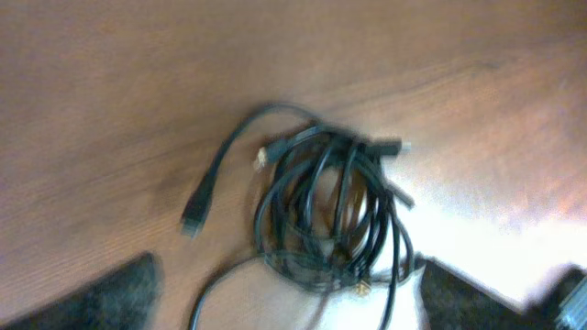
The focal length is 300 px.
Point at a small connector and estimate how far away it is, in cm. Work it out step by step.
Position in the image: (194, 214)
Edge pixels: (187, 233), (211, 174)
Apparent size = √((211 - 187)² + (233 - 174)²) = 64 px
True size ≈ 4.5 cm
Distance from the camera = focal length × true size / apparent size = 300 × 4.5 / 64 = 21.1 cm
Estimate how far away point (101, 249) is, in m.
0.195
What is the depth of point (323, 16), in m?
0.276
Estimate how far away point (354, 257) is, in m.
0.270
